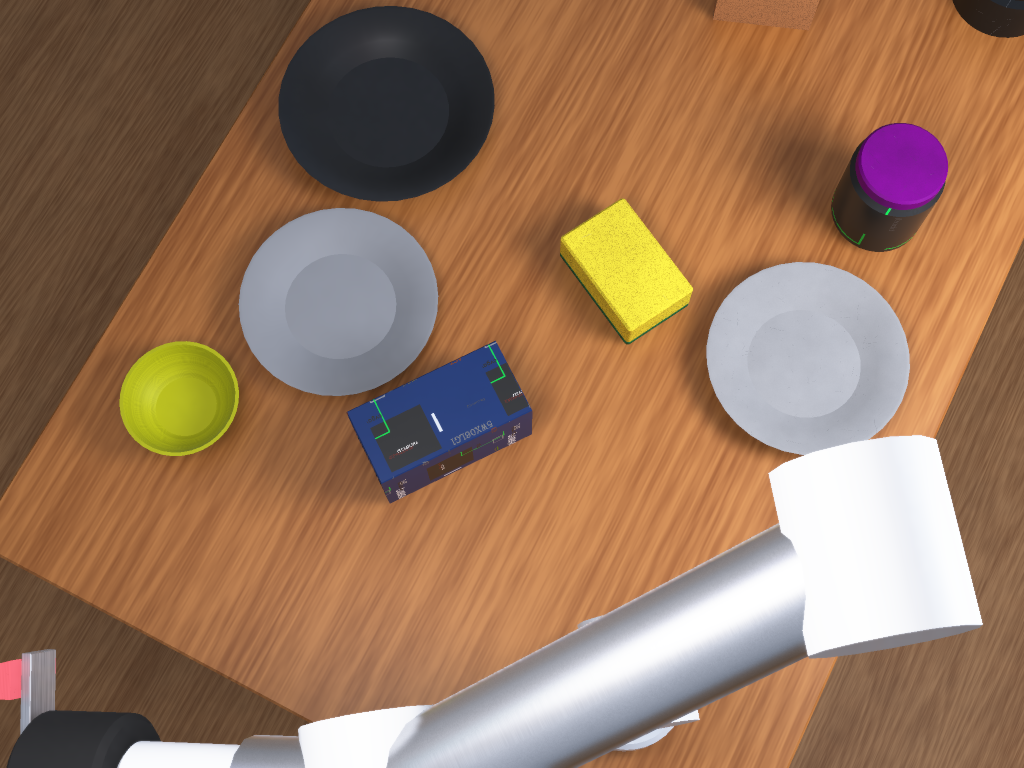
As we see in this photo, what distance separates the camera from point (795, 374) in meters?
1.233

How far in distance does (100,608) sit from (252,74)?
1.122m

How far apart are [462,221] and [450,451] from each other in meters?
0.238

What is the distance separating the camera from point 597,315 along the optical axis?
1.254 metres

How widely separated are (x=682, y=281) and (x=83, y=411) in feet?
1.703

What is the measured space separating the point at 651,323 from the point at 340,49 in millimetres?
382

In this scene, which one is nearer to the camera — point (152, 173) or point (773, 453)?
point (773, 453)

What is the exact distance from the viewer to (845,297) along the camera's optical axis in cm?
124.2

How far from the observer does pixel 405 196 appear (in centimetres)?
126.3

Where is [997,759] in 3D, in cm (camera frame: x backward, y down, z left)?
(-182.8, 47.2, -61.1)

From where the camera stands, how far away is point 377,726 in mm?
685

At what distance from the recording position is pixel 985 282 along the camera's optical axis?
126.0 centimetres

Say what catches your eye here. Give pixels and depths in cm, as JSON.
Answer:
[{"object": "bowl", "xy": [179, 398], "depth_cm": 123.3}, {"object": "box", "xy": [442, 421], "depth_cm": 115.0}]

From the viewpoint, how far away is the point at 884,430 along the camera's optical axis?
122.3 cm

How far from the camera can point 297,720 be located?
1850mm

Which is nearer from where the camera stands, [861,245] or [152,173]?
[861,245]

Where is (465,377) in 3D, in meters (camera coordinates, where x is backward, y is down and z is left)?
(-1.160, -0.005, 0.037)

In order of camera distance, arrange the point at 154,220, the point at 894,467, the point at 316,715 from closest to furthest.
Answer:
1. the point at 894,467
2. the point at 316,715
3. the point at 154,220
